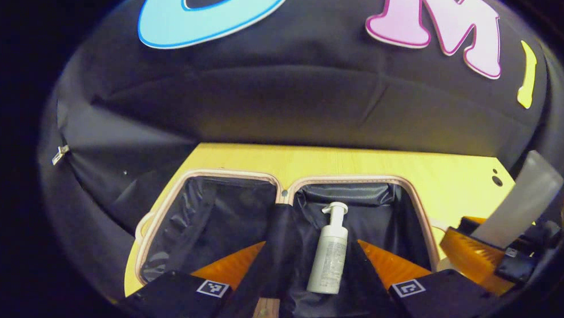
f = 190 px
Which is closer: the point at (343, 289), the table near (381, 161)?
It's the point at (343, 289).

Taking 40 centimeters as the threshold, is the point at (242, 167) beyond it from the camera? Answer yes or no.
Yes

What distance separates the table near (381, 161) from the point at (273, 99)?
Around 32.8 centimeters, point to point.

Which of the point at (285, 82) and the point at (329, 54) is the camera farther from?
The more distant is the point at (285, 82).

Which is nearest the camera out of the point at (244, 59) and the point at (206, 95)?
That would be the point at (244, 59).

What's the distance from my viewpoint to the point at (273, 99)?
About 34.2 centimeters from the camera.

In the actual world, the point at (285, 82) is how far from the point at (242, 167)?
27.0 centimeters or so.

